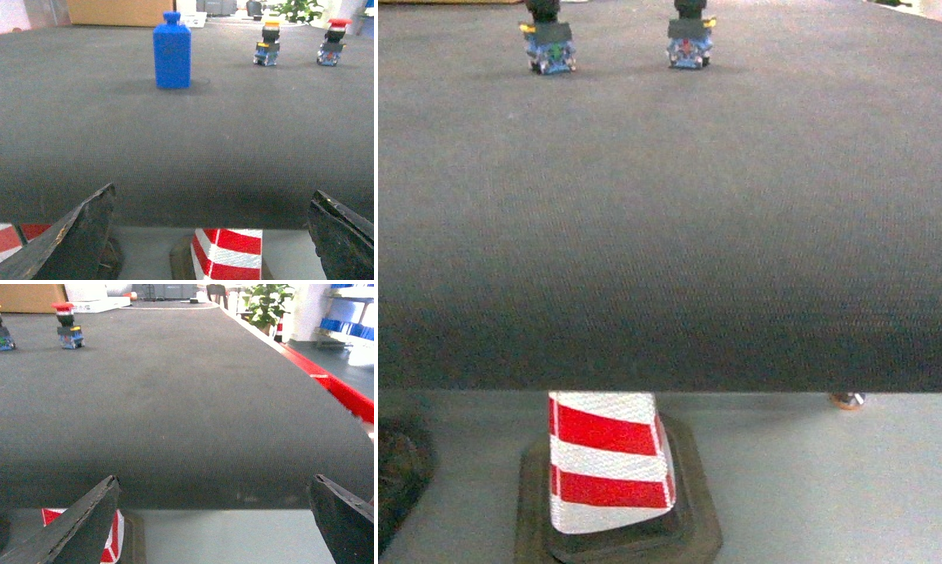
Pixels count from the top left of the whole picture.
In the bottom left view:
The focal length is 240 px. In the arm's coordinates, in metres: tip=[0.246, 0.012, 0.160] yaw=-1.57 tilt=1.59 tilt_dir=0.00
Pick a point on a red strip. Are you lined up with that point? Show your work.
Red strip: at (339, 388)
Where the gripper would land if lowered straight down: (208, 540)
Offset right in the image: about 0.191 m
Offset up in the image: about 0.233 m
Image right, in the arm's axes = (cos(yaw), sin(yaw)) = (cos(-1.57), sin(-1.57)) = (0.001, -1.000)
Image up, in the arm's axes = (-sin(yaw), cos(yaw)) = (1.000, 0.001)
Move = offset right * image right + offset up * image up = 0.191 * (0.001, -1.000) + 0.233 * (1.000, 0.001) = (0.233, -0.191) m
New position = tip + move = (0.246, 0.012) + (0.233, -0.191) = (0.479, -0.179) m
Length of the move = sqrt(0.233^2 + (-0.191)^2) = 0.301 m
Lined up (within 0.02 m)? 0.301 >= 0.02, so no
